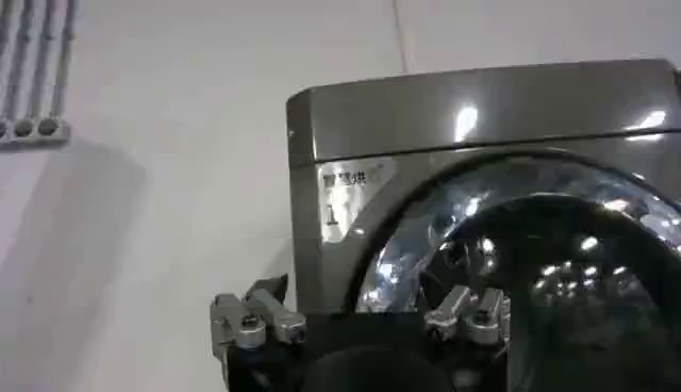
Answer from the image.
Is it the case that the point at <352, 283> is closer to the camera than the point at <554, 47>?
yes

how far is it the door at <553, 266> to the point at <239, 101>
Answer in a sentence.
My estimate is 1.269 meters.

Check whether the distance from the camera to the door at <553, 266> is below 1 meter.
yes

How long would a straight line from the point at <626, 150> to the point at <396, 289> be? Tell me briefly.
approx 0.421 meters

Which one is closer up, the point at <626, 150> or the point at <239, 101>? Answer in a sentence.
It's the point at <626, 150>.

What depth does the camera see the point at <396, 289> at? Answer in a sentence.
That's 0.478 meters.

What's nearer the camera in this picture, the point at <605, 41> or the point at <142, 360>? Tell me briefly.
Should be the point at <142, 360>.

